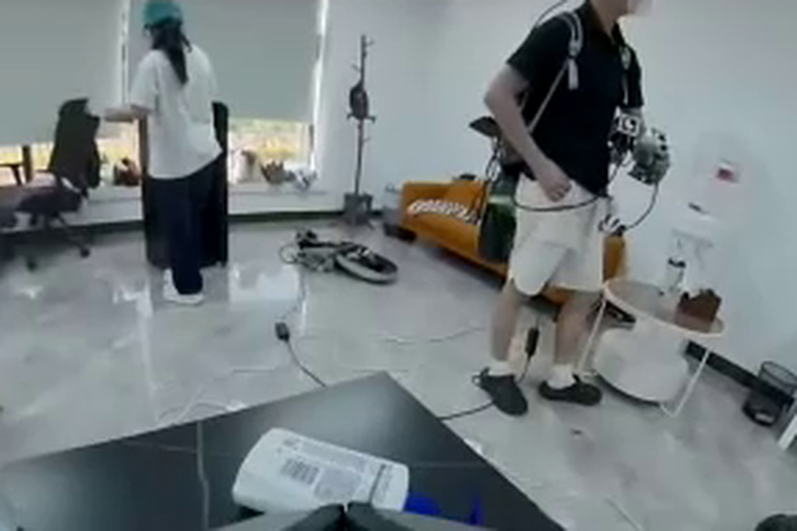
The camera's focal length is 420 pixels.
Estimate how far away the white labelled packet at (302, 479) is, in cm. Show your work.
Actual size: about 11.9 cm
Edge pixels: (242, 462), (403, 508)
Size in pixels = sqrt((403 - 242)^2 + (508 - 462)^2) = 167 px
Depth = focal length * actual size / size in pixels = 420 * 11.9 / 167 = 29.9 cm
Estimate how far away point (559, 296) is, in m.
2.439
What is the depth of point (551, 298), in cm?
266.1
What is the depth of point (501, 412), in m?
1.646
